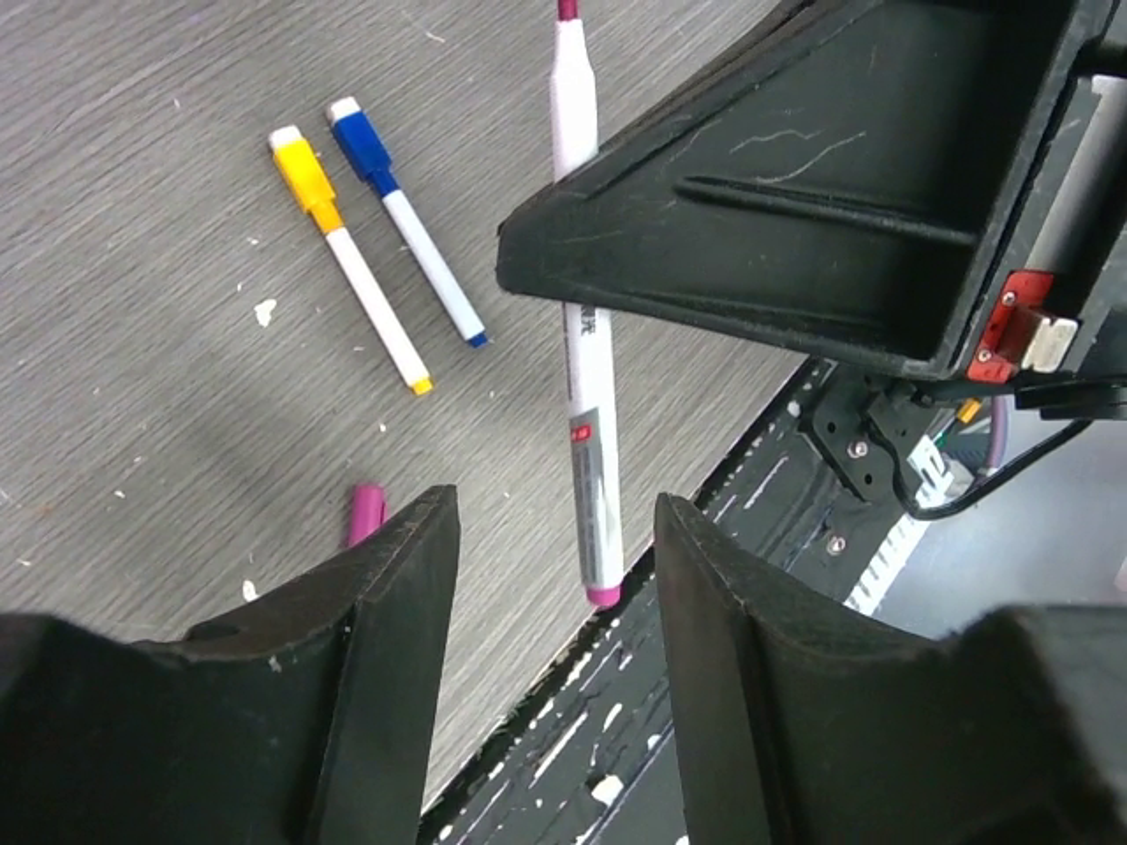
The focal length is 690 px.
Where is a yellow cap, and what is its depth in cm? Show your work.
Position in the image: (300, 166)
Edges: (279, 128), (333, 229)
Apparent size = √((333 - 279)² + (229 - 128)²) = 115 px
Physical size ≈ 4.1 cm
Depth = focal length · physical size / apparent size = 690 · 4.1 / 115 = 24.6 cm
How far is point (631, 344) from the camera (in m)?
0.335
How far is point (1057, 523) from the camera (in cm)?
47.9
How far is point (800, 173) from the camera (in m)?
0.115
